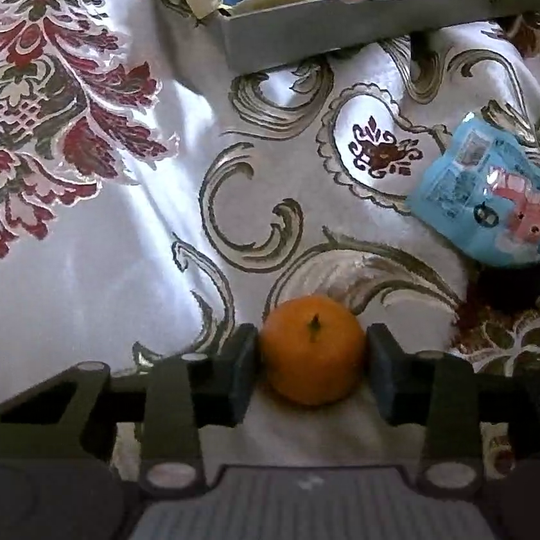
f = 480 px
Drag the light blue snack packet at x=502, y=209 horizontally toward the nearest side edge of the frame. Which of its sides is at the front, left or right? right
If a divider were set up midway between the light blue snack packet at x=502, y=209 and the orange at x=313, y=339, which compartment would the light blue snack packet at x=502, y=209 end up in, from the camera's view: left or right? right
